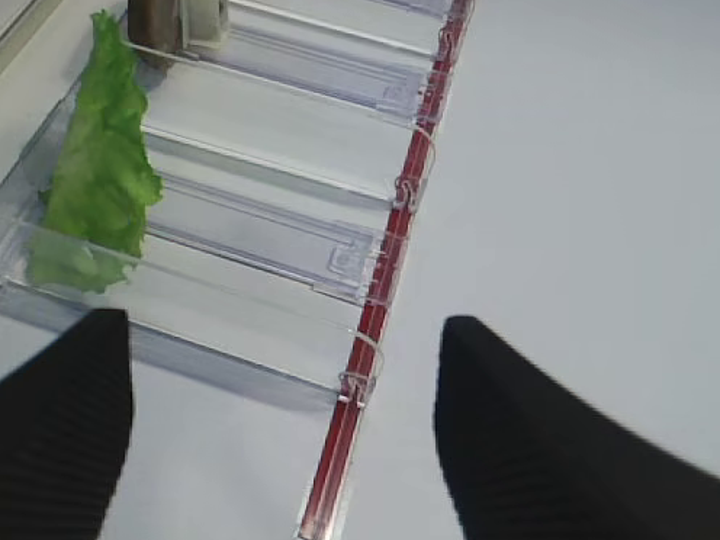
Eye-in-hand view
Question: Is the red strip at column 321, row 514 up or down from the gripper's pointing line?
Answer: down

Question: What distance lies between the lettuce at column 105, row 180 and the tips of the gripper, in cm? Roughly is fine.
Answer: 17

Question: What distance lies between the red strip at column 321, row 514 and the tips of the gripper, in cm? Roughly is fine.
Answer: 17

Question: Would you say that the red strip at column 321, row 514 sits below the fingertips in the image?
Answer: yes

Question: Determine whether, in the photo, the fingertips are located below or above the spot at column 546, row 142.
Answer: below

